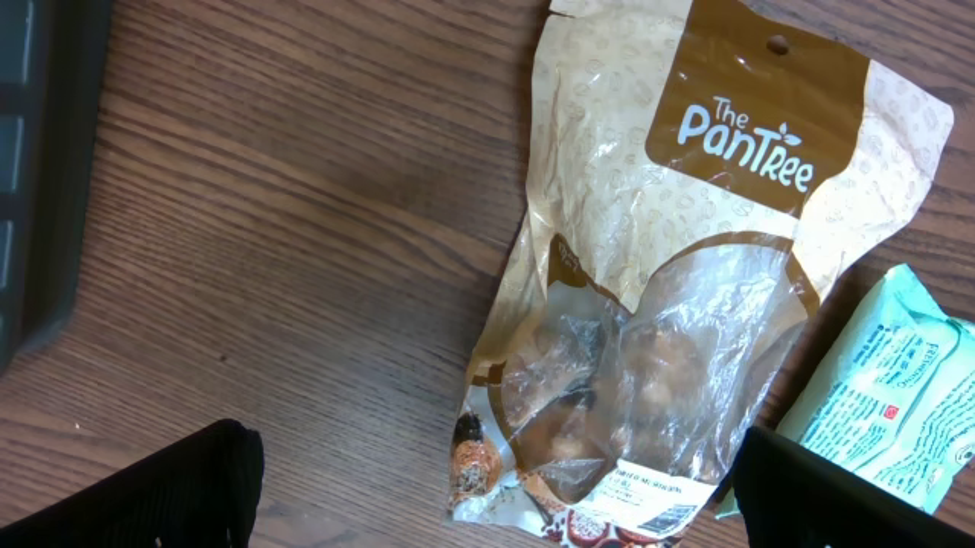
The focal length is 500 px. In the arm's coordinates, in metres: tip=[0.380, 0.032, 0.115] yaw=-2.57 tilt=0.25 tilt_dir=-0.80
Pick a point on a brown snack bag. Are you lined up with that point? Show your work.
Brown snack bag: pixel (736, 143)
Spot straight below the gripper: (500, 300)
Gap right in the image ≈ 0.076 m
Gap up in the image ≈ 0.062 m
Image right, in the arm's axes = (cos(yaw), sin(yaw)) = (cos(-2.57), sin(-2.57)) = (-0.841, -0.541)
Image up, in the arm's axes = (-sin(yaw), cos(yaw)) = (0.541, -0.841)
Move = gap right × image right + gap up × image up = 0.076 × (-0.841, -0.541) + 0.062 × (0.541, -0.841) = (-0.030, -0.093) m
New position = tip + move = (0.380, 0.032) + (-0.030, -0.093) = (0.350, -0.061) m
Distance to move = √((-0.030)² + (-0.093)²) = 0.098 m
Lined up (within 0.02 m)? 0.098 ≥ 0.02, so no
